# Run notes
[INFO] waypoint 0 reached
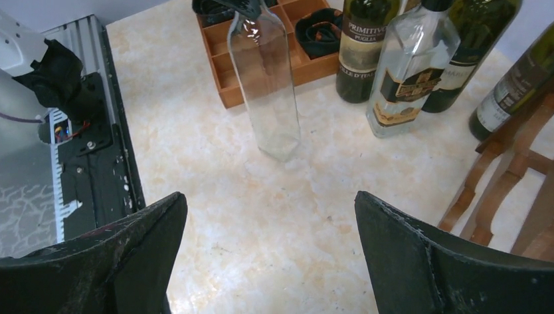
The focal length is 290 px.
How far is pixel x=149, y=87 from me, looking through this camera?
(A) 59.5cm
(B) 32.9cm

(A)

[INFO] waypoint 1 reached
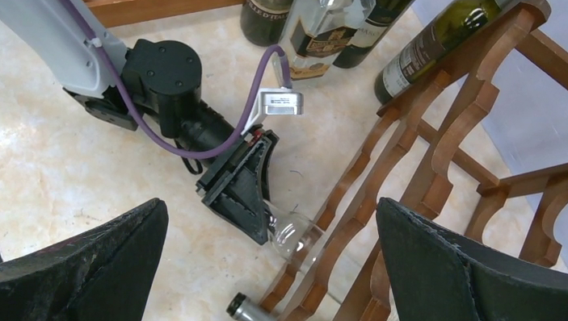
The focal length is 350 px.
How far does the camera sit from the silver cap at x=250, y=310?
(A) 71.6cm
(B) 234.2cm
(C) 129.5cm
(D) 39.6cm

(D)

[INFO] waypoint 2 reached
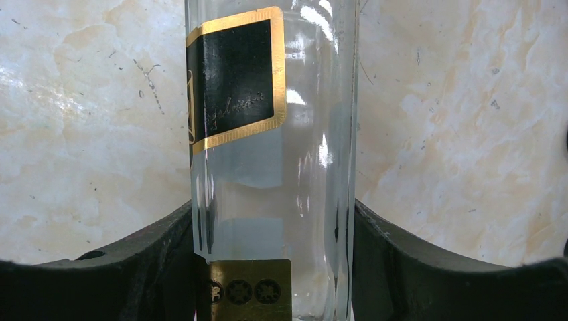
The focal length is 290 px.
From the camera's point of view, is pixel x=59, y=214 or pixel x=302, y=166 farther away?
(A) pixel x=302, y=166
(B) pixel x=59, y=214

(B)

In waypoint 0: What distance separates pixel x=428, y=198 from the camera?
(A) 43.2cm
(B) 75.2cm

(A)

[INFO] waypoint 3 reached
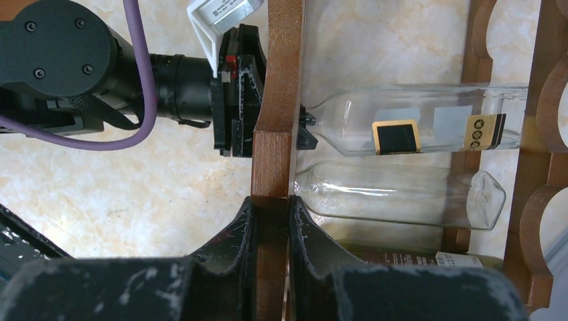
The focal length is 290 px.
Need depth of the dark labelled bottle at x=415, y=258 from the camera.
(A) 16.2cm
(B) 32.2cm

(B)

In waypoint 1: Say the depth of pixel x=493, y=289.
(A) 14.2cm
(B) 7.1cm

(B)

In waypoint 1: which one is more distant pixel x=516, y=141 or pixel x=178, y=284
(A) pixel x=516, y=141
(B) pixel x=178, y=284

(A)

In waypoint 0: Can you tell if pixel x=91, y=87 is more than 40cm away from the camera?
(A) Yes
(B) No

(A)

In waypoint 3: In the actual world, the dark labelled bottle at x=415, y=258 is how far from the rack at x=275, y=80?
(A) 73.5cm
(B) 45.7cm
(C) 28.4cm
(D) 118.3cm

(C)

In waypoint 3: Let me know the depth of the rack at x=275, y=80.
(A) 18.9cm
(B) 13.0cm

(B)

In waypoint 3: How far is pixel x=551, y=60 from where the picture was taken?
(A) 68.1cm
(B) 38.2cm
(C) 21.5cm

(C)

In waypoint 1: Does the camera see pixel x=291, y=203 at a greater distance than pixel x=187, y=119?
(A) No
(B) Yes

(B)

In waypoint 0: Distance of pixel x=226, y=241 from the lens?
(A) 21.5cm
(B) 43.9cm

(B)

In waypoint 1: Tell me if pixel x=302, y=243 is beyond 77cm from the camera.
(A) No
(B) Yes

(A)

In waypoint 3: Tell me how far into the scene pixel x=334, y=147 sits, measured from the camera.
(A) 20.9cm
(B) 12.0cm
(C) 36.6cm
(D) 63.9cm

(C)

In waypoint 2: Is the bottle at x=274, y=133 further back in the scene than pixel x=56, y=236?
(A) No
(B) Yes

(A)

